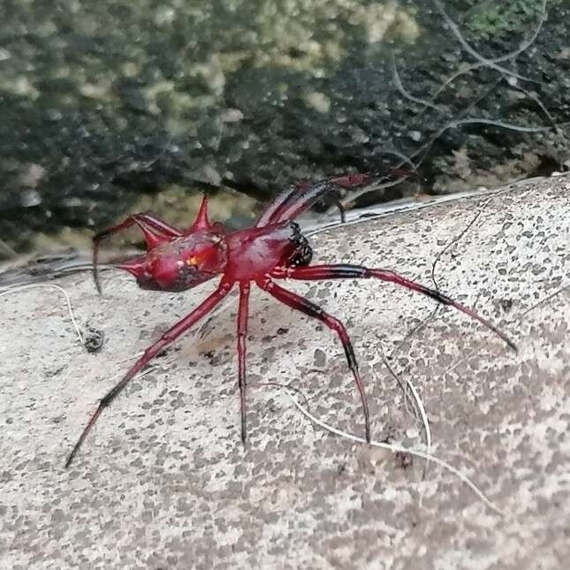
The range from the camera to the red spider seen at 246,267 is 7.3 centimeters.
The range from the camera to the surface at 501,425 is 6.3 centimeters.
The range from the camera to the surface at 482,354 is 6.7 centimeters.
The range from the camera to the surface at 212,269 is 7.2 centimeters.
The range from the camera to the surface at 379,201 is 8.3 centimeters.
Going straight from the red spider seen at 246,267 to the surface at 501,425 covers 1.7 centimeters.
